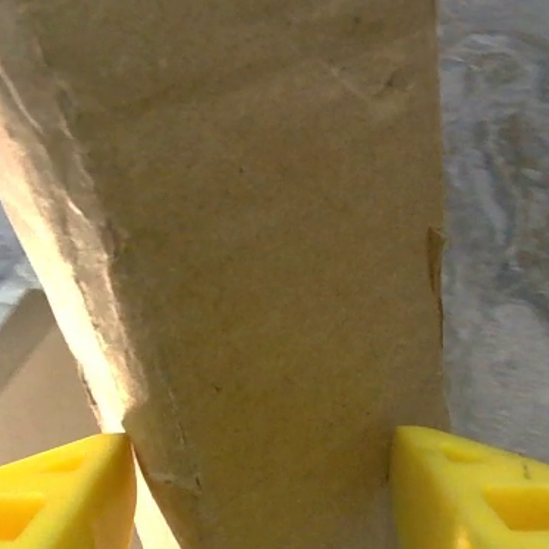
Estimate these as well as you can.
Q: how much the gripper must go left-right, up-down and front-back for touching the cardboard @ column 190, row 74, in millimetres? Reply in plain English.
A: The arm brings its fingertips to the cardboard @ column 190, row 74 by translating the gripper 9 mm to the left, 61 mm up and 1 mm forward.
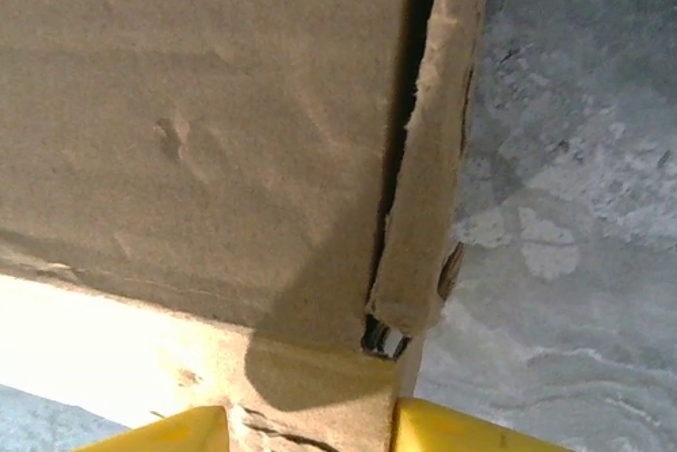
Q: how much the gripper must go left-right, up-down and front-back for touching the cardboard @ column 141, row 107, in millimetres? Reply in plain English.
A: The arm brings its fingertips to the cardboard by translating the gripper 28 mm to the left, 52 mm up and 20 mm forward.
